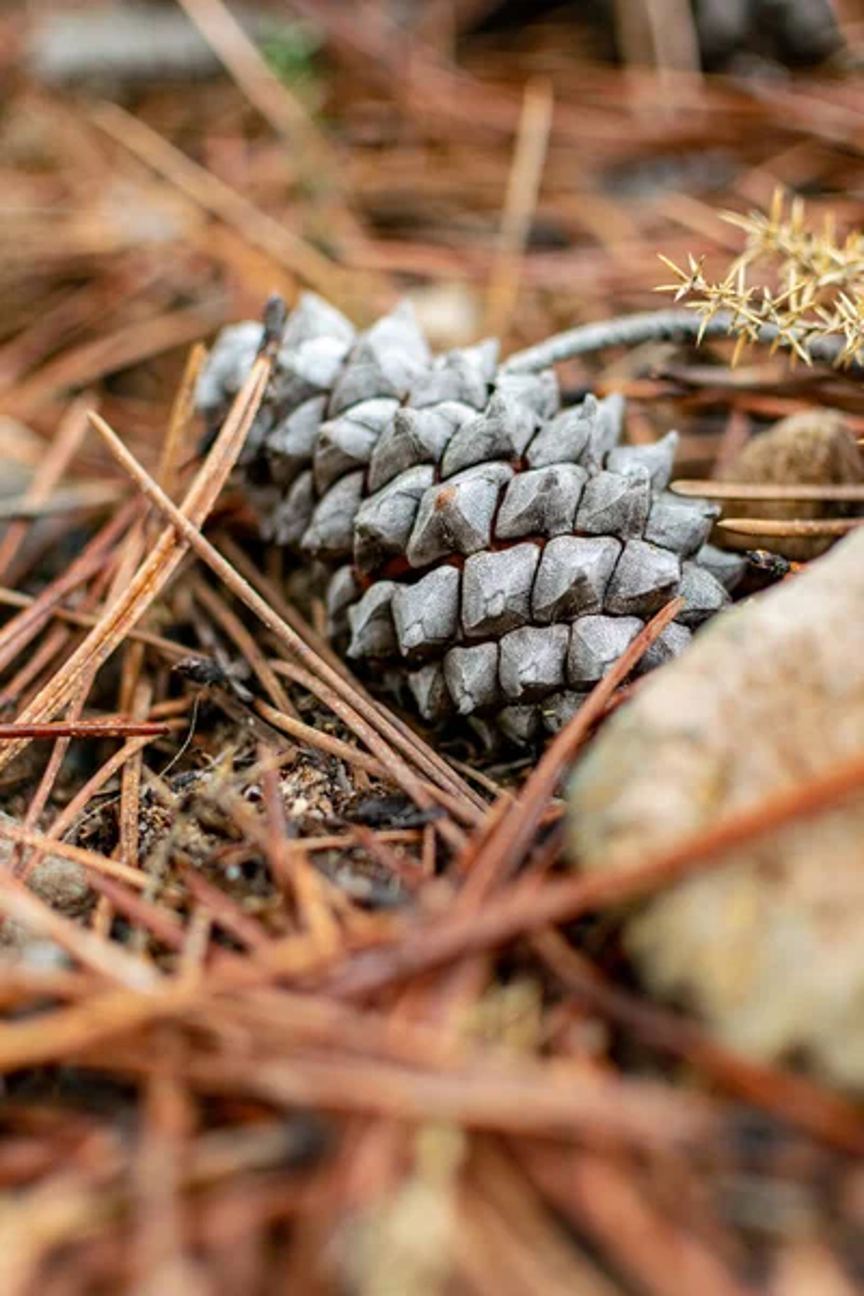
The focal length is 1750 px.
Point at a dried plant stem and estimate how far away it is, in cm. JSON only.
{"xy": [286, 636], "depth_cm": 23.9}
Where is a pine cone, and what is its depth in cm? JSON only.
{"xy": [465, 517], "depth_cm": 22.5}
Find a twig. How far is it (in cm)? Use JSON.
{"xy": [519, 204], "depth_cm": 33.5}
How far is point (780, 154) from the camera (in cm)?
33.5
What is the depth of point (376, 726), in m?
0.234
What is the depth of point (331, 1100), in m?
0.177
